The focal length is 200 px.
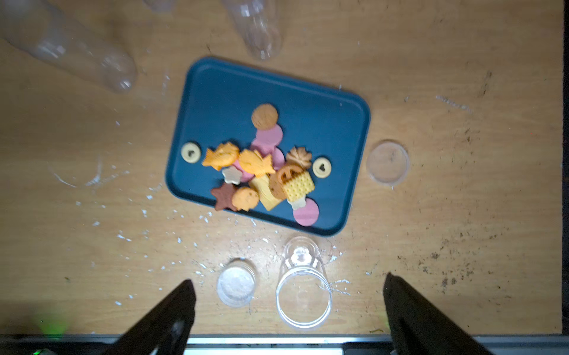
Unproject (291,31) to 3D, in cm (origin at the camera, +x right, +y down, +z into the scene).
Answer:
(0.6, -22.5, 33.2)

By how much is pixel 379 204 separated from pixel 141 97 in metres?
0.439

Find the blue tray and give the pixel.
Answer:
(215,92)

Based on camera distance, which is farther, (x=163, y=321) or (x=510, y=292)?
(x=510, y=292)

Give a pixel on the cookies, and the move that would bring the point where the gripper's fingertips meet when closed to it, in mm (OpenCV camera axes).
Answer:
(261, 166), offset (-42, -65, 217)

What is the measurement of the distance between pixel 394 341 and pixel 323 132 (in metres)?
0.278

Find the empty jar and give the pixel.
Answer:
[303, 295]

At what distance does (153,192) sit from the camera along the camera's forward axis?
13.55 inches

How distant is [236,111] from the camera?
335 millimetres

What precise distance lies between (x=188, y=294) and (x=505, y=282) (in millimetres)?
480

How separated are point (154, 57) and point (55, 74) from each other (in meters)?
0.180

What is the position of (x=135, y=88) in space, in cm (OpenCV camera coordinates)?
(-26.4, -14.0, 34.3)

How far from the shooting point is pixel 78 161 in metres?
0.347

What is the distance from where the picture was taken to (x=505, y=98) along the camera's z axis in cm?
32.2

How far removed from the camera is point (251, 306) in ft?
1.120

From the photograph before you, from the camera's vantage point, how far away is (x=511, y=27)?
0.321 meters

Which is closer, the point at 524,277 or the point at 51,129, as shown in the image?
the point at 524,277

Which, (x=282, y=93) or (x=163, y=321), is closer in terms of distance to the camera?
(x=163, y=321)

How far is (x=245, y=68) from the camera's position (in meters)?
0.327

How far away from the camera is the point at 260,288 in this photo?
34.0 centimetres
